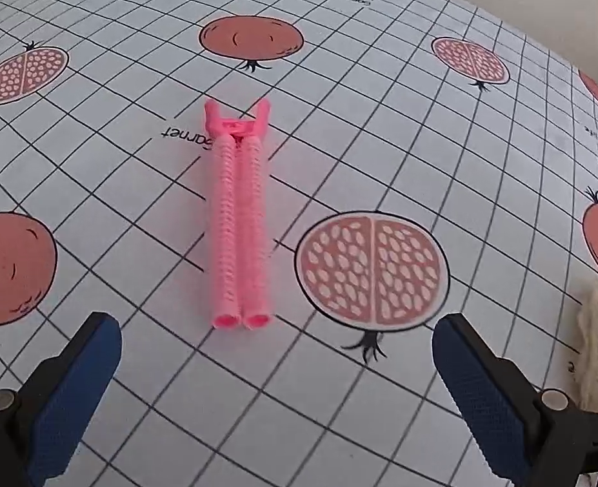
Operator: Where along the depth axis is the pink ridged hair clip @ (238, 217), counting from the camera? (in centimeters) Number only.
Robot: 15.1
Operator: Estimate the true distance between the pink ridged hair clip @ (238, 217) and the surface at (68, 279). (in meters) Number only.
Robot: 0.080
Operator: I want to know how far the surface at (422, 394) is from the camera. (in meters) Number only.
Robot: 0.150
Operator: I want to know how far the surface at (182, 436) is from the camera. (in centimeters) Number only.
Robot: 13.0
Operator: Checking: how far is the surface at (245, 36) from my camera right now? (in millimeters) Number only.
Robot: 245
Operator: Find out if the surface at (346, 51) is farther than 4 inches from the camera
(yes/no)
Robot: Yes
